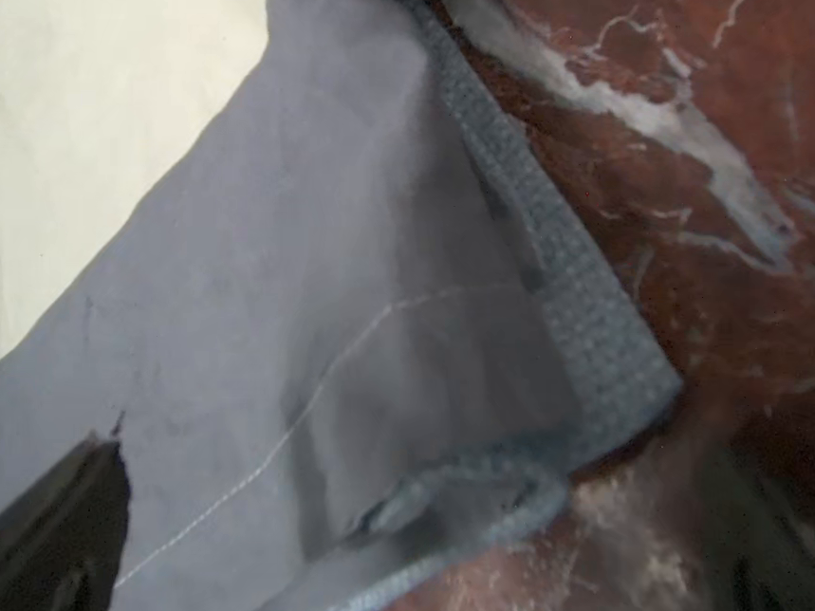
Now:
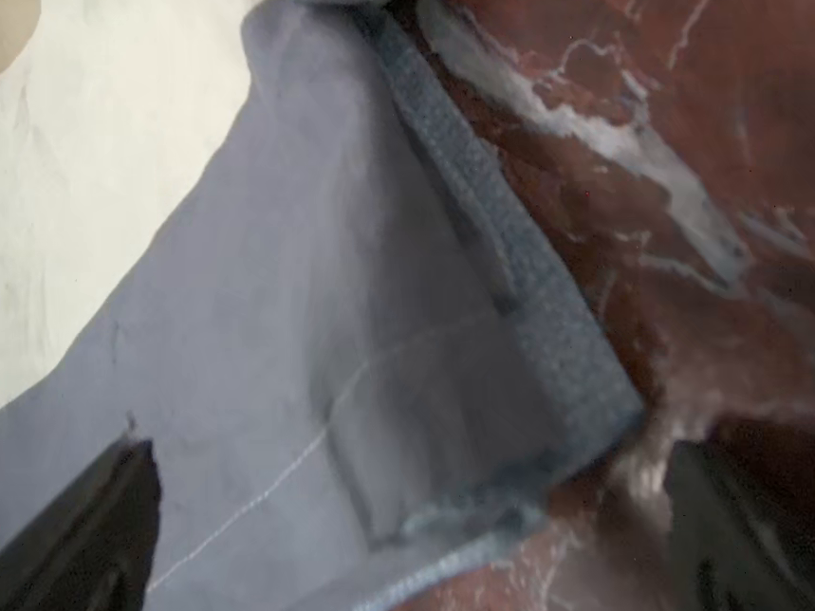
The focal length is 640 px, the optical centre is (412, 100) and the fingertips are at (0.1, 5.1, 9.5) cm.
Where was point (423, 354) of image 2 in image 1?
[450, 307]
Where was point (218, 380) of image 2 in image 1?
[210, 360]
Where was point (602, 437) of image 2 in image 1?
[640, 416]
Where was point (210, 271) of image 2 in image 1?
[203, 246]
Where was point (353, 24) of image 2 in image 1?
out of view
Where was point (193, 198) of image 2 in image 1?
[184, 166]
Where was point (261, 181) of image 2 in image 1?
[270, 147]
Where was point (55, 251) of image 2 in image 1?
[16, 225]
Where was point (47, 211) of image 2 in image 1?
[8, 182]
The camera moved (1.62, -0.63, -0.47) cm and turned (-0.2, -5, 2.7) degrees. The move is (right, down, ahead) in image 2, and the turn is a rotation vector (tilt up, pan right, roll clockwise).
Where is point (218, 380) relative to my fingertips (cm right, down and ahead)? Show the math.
In image 1: (210, 360)
Lens distortion: small
Without the rotation = (210, 360) rotated by (0.2, 5, -2.7) degrees = (282, 359)
Shift in x = 282 − 218 = 64 px
Pixels from centre = 282 − 412 = -130 px
Depth = (focal length × move right − pixels from centre × move ahead) ÷ shift = (640 × 1.62 − (-130) × (-0.47)) ÷ 64 = (1036.8 − 61.1) ÷ 64 = 975.7 ÷ 64 = 15.2 cm
Right of the camera ≈ -4.6 cm
Down from the camera ≈ 6.3 cm
From the fingertips = (right, down, depth) − fingertips = (-4.6, 6.3, 15.2) − (0.1, 5.1, 9.5) = (-4.7, 1.2, 5.7) cm
Is that point where the fingertips would close? no
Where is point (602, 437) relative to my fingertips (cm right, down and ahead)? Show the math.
In image 1: (640, 416)
Lens distortion: small
Without the rotation = (640, 416) rotated by (0.2, 5, -2.7) degrees = (720, 412)
Shift in x = 720 − 602 = 118 px
Pixels from centre = 720 − 412 = 308 px
Depth = (focal length × move right − pixels from centre × move ahead) ÷ shift = (640 × 1.62 − 308 × (-0.47)) ÷ 118 = (1036.8 − (-144.76)) ÷ 118 = 1181.56 ÷ 118 = 10.0 cm
Right of the camera ≈ 3.0 cm
Down from the camera ≈ 4.9 cm
From the fingertips = (right, down, depth) − fingertips = (3.0, 4.9, 10.0) − (0.1, 5.1, 9.5) = (2.9, -0.2, 0.5) cm
Is that point where the fingertips would close? maybe
